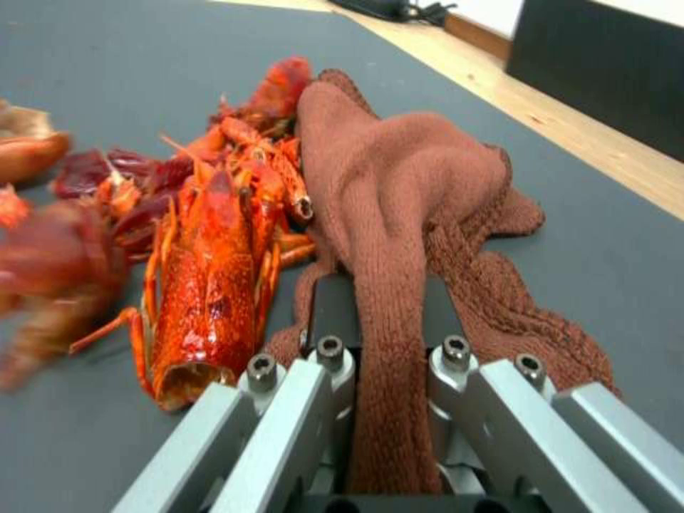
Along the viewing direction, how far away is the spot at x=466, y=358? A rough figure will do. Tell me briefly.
I'd estimate 0.09 m.
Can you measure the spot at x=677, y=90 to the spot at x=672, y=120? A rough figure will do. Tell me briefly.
Approximately 0.02 m.
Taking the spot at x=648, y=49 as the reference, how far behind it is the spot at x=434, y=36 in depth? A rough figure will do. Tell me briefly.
I'd say 0.21 m.
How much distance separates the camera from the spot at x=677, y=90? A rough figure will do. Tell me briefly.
Roughly 0.33 m from the viewpoint.
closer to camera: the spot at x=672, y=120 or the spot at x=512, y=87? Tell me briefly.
Should be the spot at x=672, y=120.
